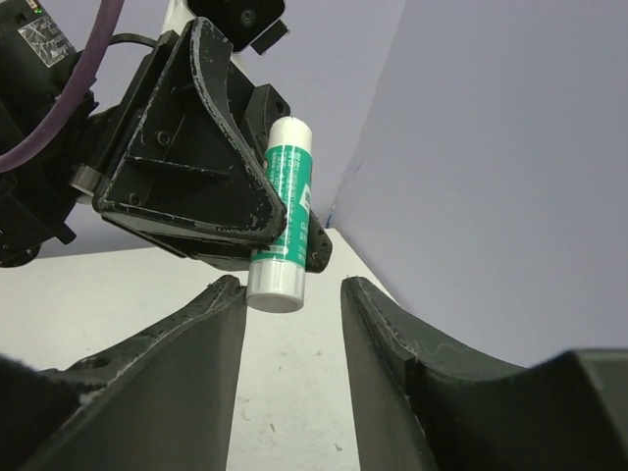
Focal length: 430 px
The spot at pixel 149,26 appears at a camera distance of 58 cm.
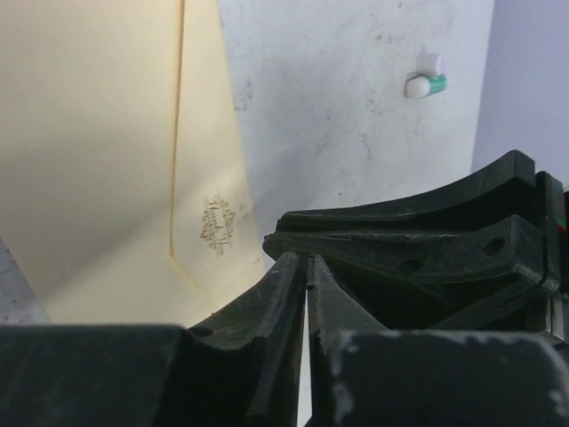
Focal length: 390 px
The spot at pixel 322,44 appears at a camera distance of 24 cm.
